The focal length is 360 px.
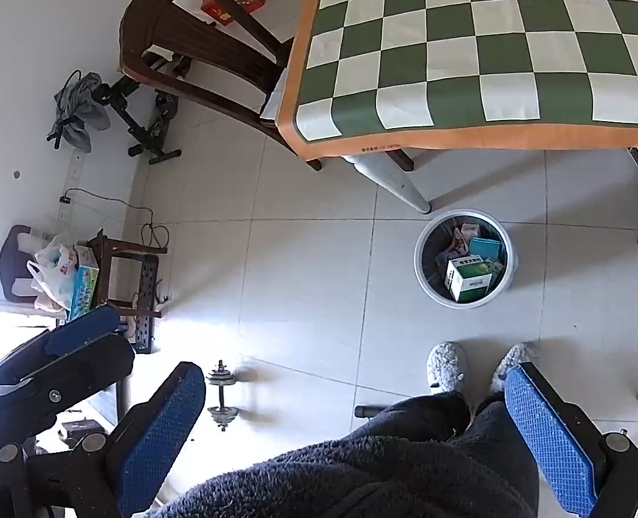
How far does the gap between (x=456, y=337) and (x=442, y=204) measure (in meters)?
0.437

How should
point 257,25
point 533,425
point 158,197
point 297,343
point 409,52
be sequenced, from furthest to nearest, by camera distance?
point 158,197 > point 297,343 > point 257,25 > point 409,52 > point 533,425

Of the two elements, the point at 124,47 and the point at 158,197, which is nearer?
the point at 124,47

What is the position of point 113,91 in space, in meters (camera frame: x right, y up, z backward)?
(-1.199, 0.946, -1.636)

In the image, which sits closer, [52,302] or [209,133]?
[52,302]

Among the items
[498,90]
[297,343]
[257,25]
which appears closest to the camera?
[498,90]

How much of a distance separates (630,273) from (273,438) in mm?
1456

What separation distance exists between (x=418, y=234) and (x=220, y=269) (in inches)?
36.96

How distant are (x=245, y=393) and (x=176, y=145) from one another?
152.0 centimetres

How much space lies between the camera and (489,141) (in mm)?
446

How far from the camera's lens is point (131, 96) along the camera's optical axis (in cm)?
195.5

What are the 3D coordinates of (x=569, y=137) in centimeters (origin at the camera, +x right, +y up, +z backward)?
(33.1, 16.6, -37.3)

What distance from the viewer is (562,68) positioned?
0.335 m

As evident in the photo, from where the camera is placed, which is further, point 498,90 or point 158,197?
point 158,197

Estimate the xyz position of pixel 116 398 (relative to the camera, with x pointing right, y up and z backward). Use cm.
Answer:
(-134.1, -89.6, -193.9)

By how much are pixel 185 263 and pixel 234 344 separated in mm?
553

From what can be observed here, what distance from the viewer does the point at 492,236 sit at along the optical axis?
856mm

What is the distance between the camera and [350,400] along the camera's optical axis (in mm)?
1205

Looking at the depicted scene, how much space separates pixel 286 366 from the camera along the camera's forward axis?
1368 millimetres

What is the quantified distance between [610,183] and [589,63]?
2.458ft

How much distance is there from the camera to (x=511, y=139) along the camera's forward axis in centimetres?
42.4

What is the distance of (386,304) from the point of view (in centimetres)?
118.5

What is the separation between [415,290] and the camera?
113.5 cm
